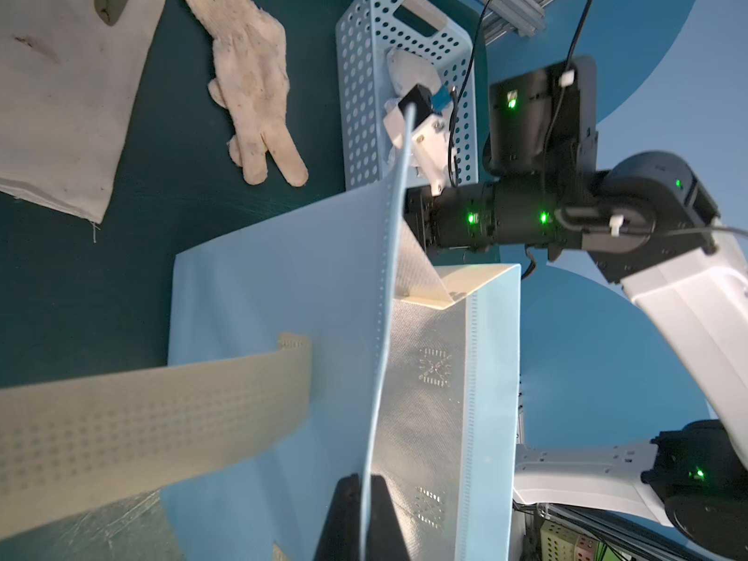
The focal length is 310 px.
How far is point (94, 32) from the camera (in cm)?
26.1
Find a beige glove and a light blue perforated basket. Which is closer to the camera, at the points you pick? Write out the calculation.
Beige glove: at (249, 87), depth ≈ 33.8 cm
Light blue perforated basket: at (371, 31), depth ≈ 37.2 cm
Depths: 33.8 < 37.2
Closer: beige glove
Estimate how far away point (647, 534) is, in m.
0.627
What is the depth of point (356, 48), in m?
0.392
